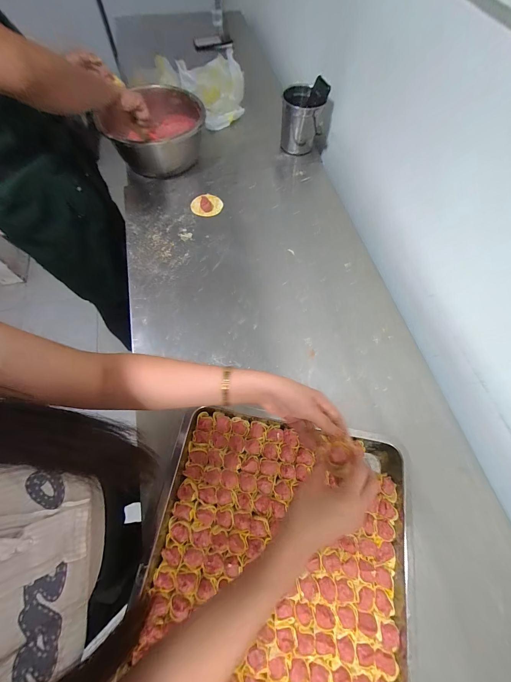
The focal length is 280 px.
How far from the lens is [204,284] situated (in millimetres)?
655

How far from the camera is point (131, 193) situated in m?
0.793

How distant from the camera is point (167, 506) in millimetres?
443

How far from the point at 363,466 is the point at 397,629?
269 mm

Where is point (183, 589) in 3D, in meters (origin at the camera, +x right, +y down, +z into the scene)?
(-0.103, 0.355, 0.394)

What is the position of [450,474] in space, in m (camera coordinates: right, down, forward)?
(0.349, 0.239, 0.494)

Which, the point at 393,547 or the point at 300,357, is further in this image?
the point at 300,357

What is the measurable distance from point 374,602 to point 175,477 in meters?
0.344

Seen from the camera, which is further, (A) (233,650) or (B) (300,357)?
(B) (300,357)

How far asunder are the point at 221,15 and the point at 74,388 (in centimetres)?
154.4

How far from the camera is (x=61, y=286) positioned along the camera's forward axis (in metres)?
1.626

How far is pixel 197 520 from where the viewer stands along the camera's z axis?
17.01 inches

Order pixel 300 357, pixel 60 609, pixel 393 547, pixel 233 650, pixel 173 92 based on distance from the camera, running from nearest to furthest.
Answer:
1. pixel 60 609
2. pixel 233 650
3. pixel 393 547
4. pixel 300 357
5. pixel 173 92

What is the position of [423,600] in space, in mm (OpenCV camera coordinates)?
(263, 404, 429)

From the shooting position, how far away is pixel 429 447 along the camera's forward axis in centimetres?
50.8

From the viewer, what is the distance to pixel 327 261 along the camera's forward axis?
69.9 cm

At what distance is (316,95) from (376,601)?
1140mm

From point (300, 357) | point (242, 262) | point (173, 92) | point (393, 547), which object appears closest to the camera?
point (393, 547)

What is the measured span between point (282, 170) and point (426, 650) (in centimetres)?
105.3

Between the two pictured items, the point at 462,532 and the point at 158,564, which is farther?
the point at 462,532

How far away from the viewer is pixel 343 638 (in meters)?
0.378

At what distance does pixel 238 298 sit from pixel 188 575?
501 millimetres

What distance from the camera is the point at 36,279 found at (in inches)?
61.54
